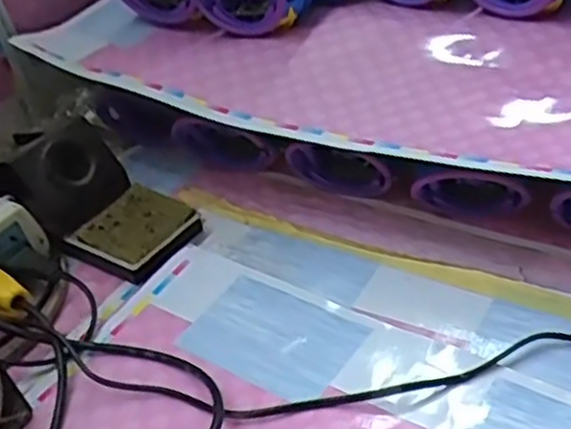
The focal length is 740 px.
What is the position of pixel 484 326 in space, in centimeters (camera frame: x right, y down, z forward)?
(12.1, 6.8, 43.9)

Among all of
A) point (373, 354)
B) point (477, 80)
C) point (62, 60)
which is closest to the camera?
point (373, 354)

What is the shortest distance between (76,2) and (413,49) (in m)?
0.354

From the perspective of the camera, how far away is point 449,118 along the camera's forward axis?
1.628 ft

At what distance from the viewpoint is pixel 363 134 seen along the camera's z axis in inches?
19.76

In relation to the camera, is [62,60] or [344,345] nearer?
[344,345]

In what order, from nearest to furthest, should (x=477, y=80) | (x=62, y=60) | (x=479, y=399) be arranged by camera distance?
(x=479, y=399) < (x=477, y=80) < (x=62, y=60)

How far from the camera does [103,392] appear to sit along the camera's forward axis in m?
0.455

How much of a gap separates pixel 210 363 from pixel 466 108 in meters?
0.239

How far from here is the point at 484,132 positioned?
470 mm

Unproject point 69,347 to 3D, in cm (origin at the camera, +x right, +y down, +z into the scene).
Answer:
(-13.3, 8.4, 47.8)

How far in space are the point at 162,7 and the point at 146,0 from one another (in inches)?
0.59

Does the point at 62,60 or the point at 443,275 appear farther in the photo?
the point at 62,60

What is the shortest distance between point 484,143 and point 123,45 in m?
0.326

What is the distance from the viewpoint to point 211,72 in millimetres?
580

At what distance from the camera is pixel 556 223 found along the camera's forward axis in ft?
1.601

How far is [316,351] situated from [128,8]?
0.368 meters

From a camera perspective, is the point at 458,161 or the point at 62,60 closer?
the point at 458,161

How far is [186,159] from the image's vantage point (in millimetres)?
646

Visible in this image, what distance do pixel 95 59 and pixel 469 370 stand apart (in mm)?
394

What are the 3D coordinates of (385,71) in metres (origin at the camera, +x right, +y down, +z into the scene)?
(0.075, -0.105, 0.555)

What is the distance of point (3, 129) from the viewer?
691 mm

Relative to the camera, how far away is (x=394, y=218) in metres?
0.545
